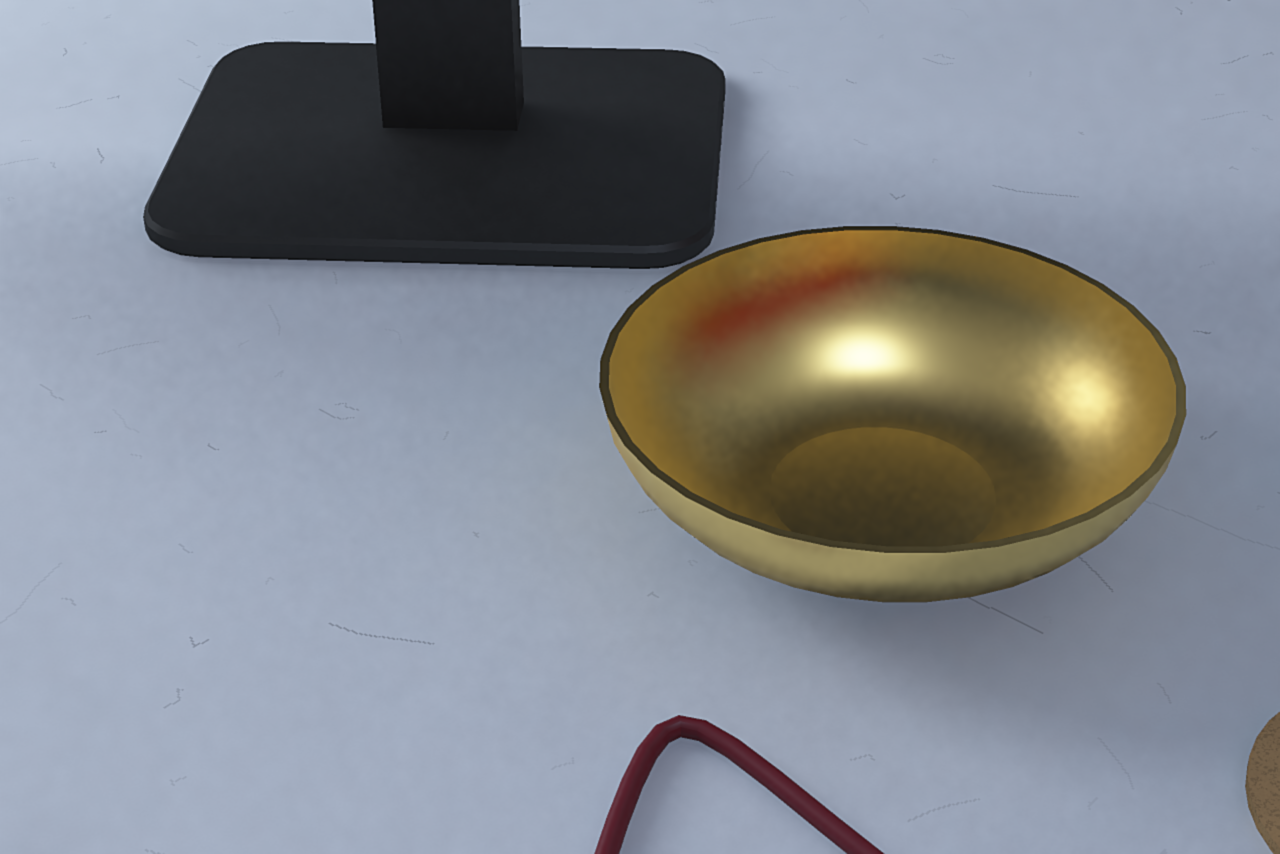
Of the monitor at (447,149) and the bowl at (891,409), which one is farther from the camera?
A) the monitor
B) the bowl
A) the monitor
Camera distance of the spot at pixel (1259,669)?
A) 668 mm
B) 2440 mm
C) 350 mm
D) 1277 mm
A) 668 mm
Work out how far the spot at pixel (749,479) is from the camera's viewpoint.
A) 1585 mm
B) 739 mm
C) 505 mm
D) 1082 mm
B) 739 mm
Give me the range from the camera to the spot at pixel (440,207).
A) 875 mm
B) 485 mm
C) 1579 mm
D) 269 mm
A) 875 mm
How far are the monitor at (447,149) and the bowl at (891,409) from each other?
A) 240 mm
B) 882 mm
C) 460 mm
D) 1690 mm
A) 240 mm
how far away is the spot at pixel (1001,457) from the camera in this shot
A) 748 mm
B) 532 mm
C) 1050 mm
D) 379 mm
A) 748 mm
